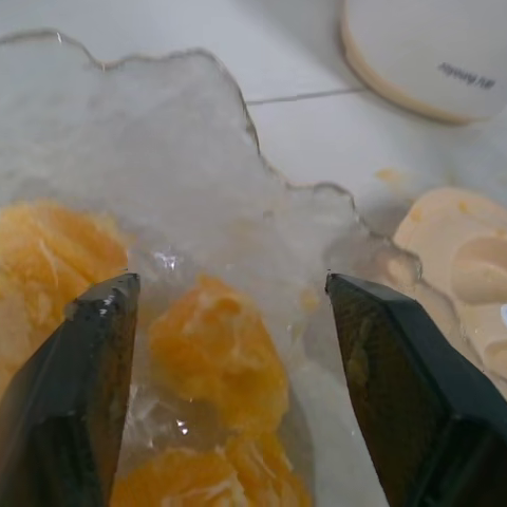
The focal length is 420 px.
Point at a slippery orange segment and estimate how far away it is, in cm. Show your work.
Position in the image: (212, 349)
Opposite edges: (172, 306), (282, 416)
Size in pixels = sqrt((282 - 172)**2 + (416 - 306)**2) = 156 px
Physical size ~ 4.5 cm
Depth = focal length * physical size / size in pixels = 420 * 4.5 / 156 = 12.1 cm
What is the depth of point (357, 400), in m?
0.085
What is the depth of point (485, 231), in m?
0.195
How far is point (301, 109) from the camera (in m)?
0.246
